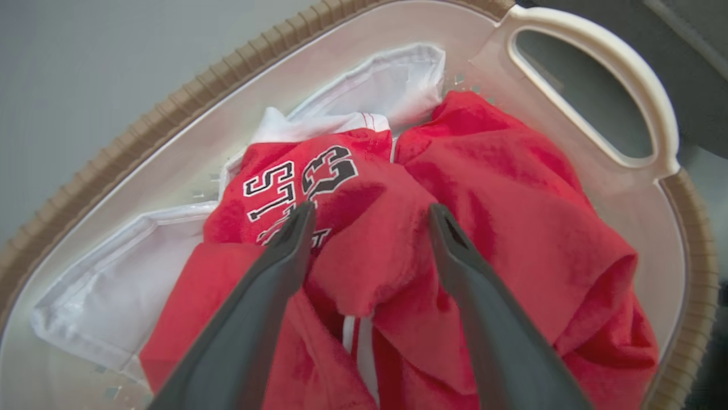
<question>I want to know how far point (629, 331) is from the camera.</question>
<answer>Roughly 11.0 centimetres</answer>
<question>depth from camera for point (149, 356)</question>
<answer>Roughly 11.0 centimetres</answer>
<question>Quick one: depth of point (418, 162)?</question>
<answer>Roughly 14.4 centimetres</answer>
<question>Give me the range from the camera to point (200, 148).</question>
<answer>Roughly 13.5 centimetres</answer>
